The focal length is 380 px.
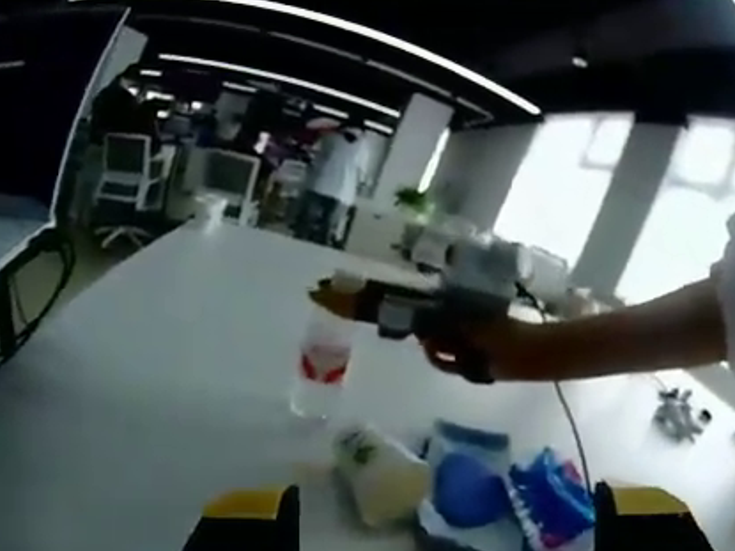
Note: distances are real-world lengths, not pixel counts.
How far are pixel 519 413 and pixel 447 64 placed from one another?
14.388ft

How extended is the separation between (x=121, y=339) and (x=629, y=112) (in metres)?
4.141

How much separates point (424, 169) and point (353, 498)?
5800 mm

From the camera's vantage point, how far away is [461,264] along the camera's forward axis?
13.28 inches

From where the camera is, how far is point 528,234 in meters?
3.909

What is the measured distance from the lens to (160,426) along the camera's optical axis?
0.310 metres

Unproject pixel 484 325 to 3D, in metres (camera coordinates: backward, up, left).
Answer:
(-0.339, -0.046, -0.110)

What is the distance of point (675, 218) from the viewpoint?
7.162 ft

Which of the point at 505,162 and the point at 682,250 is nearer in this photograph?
the point at 682,250

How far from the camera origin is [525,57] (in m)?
3.494

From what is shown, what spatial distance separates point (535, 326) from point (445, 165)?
6490 millimetres

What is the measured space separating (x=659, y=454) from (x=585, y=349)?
536mm

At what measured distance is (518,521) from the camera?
0.981 ft

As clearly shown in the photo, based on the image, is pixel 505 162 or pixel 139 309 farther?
pixel 505 162

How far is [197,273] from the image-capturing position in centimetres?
69.6

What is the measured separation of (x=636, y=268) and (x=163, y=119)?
438.3 centimetres

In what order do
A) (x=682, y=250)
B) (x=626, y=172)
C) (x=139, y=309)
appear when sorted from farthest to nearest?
(x=626, y=172) > (x=682, y=250) > (x=139, y=309)

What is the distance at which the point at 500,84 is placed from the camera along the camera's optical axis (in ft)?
13.165

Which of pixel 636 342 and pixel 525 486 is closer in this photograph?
pixel 636 342

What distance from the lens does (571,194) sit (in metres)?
3.437

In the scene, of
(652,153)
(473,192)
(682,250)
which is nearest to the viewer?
(682,250)

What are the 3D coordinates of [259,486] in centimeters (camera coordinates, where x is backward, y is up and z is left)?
(-28.7, -18.0, 10.4)

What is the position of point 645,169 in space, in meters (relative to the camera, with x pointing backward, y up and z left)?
(-2.559, 1.050, -2.360)
